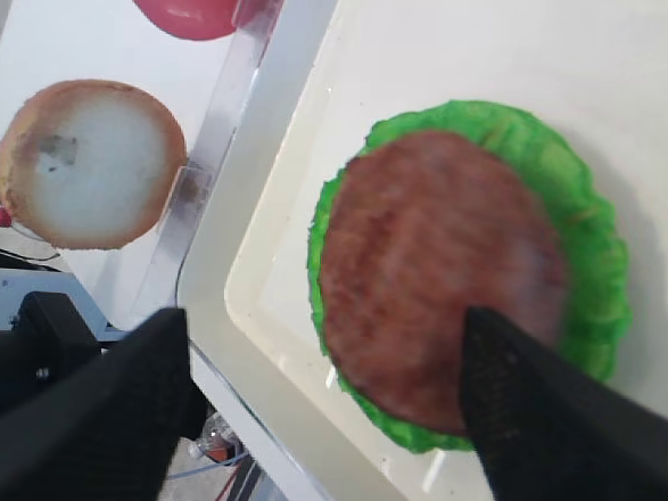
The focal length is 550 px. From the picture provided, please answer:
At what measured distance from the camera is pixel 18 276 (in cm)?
93.9

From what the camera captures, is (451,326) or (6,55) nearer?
(451,326)

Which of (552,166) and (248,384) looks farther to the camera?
(248,384)

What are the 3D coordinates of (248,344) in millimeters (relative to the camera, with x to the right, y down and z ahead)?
(-44, 48, 288)

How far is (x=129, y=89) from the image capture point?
287 mm

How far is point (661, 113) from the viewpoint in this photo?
170 mm

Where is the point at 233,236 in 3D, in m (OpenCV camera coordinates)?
(-0.054, -0.008, 0.296)

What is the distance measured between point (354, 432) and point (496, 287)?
121 millimetres

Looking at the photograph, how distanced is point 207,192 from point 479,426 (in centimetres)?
20.6

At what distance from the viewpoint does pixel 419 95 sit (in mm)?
229

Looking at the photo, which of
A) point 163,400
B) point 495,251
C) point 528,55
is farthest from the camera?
point 528,55

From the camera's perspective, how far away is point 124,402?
0.088m

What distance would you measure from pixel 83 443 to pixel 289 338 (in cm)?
20.0

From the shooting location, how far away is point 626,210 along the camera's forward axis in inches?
6.87

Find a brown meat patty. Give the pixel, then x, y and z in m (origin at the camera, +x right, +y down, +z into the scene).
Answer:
[437, 269], at (0.028, 0.005, 0.152)

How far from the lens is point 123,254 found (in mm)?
387

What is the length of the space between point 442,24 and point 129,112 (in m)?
0.166

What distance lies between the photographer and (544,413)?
0.275ft
